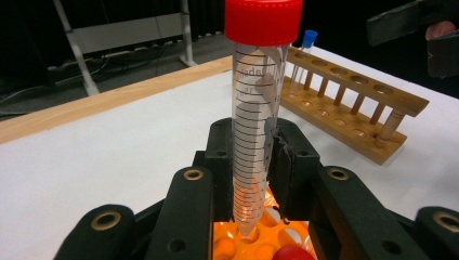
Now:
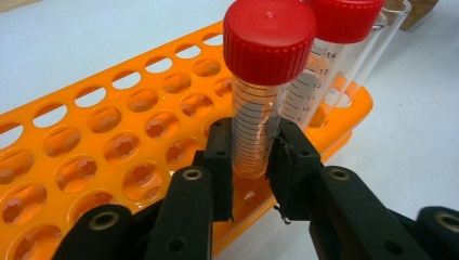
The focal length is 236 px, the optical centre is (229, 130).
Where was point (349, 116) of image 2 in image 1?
out of view
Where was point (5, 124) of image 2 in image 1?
out of view
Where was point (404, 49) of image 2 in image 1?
[380, 184]
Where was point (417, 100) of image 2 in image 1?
hidden
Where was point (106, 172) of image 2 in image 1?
out of view
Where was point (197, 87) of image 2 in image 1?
hidden
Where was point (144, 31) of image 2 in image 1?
[158, 155]
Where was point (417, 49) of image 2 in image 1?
[392, 185]
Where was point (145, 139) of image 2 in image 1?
out of view
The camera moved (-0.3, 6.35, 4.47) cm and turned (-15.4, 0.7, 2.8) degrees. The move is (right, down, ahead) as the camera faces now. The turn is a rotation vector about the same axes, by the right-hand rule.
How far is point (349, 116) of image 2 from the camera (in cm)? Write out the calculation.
In image 1: out of view, so can't triangulate
Depth by eye ≈ 12.9 cm
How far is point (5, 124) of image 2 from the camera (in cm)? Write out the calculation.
In image 1: out of view, so can't triangulate
Depth by eye ≈ 12.6 cm
